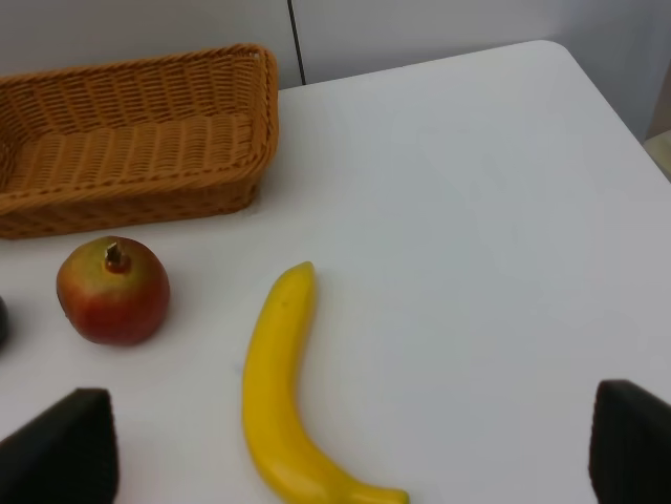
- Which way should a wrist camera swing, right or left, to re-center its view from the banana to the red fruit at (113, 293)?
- Left
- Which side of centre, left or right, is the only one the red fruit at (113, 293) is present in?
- Left
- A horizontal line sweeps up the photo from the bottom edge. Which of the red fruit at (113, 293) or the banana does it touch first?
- The banana
